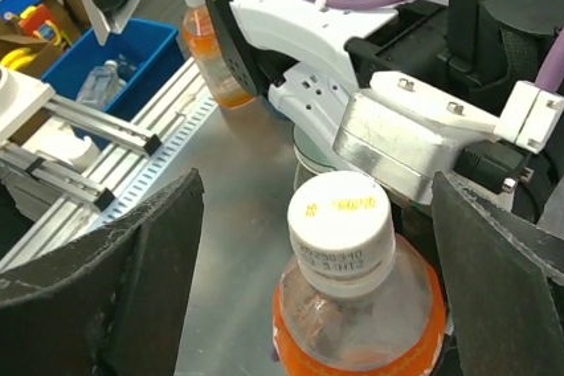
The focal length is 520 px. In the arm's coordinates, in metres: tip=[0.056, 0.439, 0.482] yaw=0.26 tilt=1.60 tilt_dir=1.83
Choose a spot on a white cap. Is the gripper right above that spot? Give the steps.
White cap: pixel (340, 212)
Spot straight below the gripper: (319, 193)
Offset right in the picture ≈ 0.006 m
Offset up in the picture ≈ -0.008 m
Picture right, in the arm's axes = (cos(yaw), sin(yaw)) = (cos(0.26), sin(0.26)) = (0.966, 0.257)
Picture up, in the arm's axes = (-sin(yaw), cos(yaw)) = (-0.257, 0.966)
Move = offset right * picture right + offset up * picture up = 0.006 * (0.966, 0.257) + (-0.008) * (-0.257, 0.966) = (0.008, -0.006) m
New position = tip + move = (0.056, 0.439) + (0.008, -0.006) = (0.064, 0.433) m
Length of the move = sqrt(0.008^2 + (-0.006)^2) = 0.010 m
Lined up (within 0.02 m)? 0.010 < 0.02, so yes
